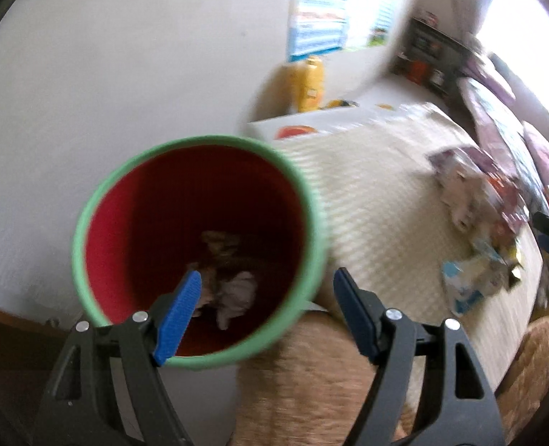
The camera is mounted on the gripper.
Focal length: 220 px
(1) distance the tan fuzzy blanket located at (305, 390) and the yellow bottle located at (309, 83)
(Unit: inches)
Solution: 27.7
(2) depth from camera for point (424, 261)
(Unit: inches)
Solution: 8.1
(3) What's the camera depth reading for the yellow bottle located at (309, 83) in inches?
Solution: 22.3
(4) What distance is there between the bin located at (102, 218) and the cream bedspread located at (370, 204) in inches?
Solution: 12.1
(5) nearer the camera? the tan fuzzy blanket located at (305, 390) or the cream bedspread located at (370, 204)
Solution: tan fuzzy blanket
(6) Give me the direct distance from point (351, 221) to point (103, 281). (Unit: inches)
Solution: 10.7
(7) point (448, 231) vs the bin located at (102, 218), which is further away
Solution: point (448, 231)
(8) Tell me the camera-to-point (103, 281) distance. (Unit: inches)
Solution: 6.8
